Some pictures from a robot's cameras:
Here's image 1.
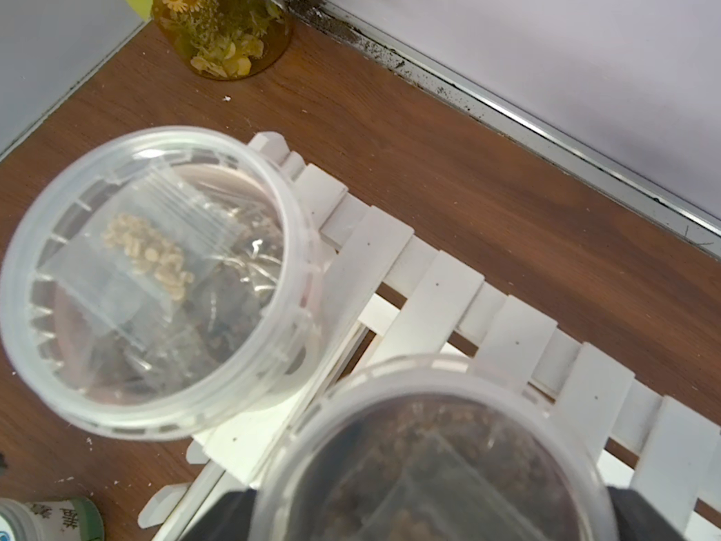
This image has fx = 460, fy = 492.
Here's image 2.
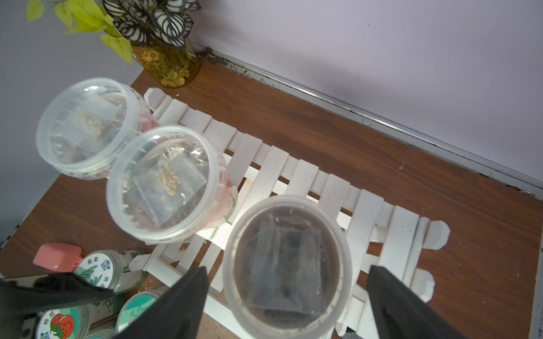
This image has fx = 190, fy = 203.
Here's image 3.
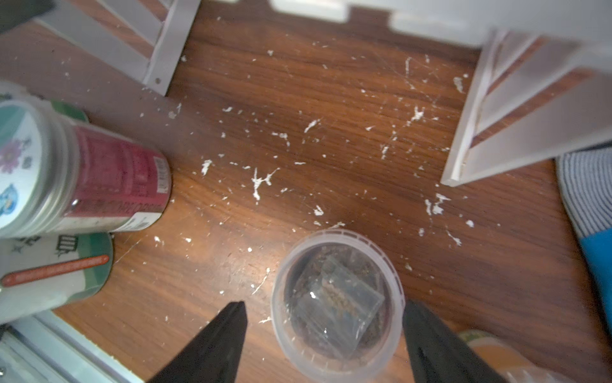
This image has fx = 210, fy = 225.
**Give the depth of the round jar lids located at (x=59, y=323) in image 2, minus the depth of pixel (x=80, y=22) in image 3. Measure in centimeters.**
17.5

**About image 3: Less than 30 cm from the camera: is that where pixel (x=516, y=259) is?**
Yes

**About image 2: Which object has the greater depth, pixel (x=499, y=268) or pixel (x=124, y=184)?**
pixel (x=499, y=268)

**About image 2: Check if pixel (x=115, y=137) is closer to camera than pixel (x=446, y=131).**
Yes

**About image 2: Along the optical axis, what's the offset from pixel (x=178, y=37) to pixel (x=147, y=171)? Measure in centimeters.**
-24.4

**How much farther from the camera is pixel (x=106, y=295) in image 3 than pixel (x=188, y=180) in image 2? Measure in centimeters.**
10.5

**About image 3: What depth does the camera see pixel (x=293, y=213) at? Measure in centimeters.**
19.0

